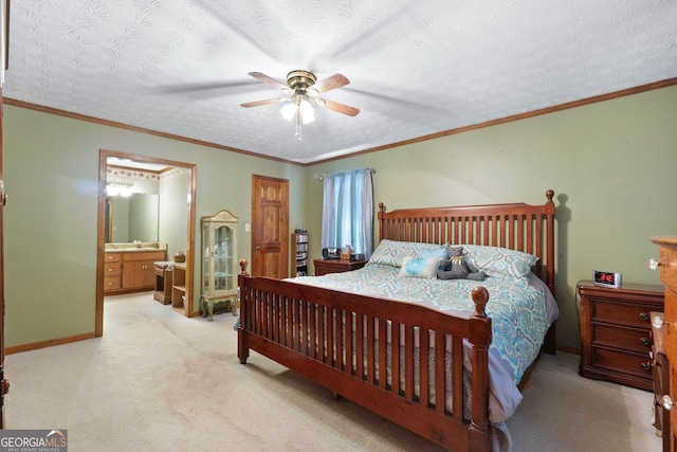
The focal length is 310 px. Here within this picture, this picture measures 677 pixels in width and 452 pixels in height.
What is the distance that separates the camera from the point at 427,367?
1557 millimetres

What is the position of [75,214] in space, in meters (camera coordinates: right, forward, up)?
(-2.83, 3.29, 0.13)

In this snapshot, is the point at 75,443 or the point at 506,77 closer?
the point at 75,443

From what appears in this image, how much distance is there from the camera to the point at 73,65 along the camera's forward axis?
7.50ft

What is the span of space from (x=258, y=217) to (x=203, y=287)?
1.32 metres

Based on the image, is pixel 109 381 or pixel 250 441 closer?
pixel 250 441

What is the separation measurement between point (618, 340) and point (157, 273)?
597cm

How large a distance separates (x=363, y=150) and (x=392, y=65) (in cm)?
237

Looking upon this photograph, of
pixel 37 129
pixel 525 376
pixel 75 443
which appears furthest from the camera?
pixel 37 129

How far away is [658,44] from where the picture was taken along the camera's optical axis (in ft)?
6.67

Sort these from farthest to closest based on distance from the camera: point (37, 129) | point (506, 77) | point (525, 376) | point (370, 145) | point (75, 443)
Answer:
point (370, 145)
point (37, 129)
point (506, 77)
point (525, 376)
point (75, 443)

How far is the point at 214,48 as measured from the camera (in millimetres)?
2059

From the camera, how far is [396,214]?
13.6ft

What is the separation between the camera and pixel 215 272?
4.22 meters

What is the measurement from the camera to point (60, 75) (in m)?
2.44

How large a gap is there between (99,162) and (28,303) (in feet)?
5.18

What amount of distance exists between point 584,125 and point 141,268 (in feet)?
22.3

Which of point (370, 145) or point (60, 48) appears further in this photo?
point (370, 145)

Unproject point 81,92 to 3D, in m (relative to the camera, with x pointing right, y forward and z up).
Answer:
(-2.30, 2.75, 1.20)

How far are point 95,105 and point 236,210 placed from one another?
6.71ft

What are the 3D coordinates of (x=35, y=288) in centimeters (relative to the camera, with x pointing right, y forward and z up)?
(-303, 305, -62)

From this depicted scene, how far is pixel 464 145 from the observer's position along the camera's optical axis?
362cm

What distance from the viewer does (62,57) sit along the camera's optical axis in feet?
7.16
